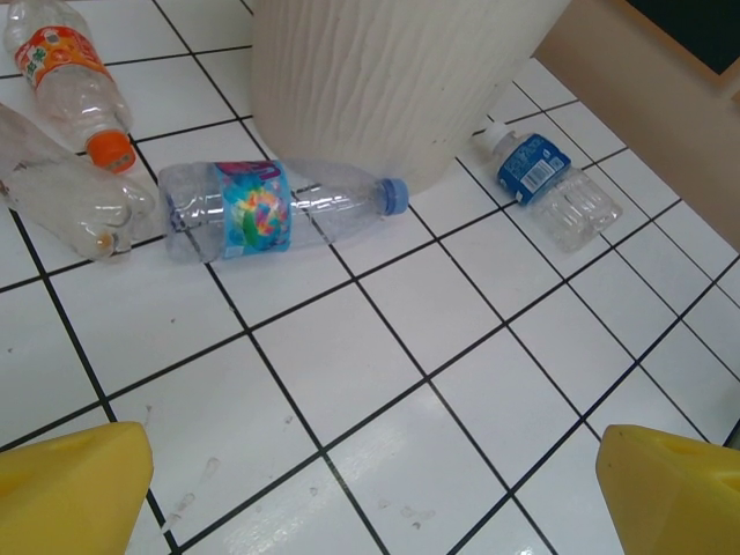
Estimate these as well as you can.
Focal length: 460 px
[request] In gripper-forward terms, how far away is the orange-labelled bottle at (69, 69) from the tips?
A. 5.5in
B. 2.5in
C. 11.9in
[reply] C.
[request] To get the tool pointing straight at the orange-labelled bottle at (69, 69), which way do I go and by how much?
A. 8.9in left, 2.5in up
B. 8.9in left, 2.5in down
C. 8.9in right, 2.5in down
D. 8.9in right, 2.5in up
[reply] A.
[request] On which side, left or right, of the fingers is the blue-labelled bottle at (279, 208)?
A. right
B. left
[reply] B.
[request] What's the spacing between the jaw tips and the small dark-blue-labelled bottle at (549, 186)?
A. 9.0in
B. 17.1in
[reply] B.
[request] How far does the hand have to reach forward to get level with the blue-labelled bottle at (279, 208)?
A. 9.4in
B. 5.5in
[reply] A.
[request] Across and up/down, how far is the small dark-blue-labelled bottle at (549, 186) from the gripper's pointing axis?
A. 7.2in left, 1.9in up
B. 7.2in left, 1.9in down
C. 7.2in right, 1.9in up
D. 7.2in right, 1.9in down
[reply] D.
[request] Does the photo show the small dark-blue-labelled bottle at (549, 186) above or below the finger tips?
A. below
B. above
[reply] B.
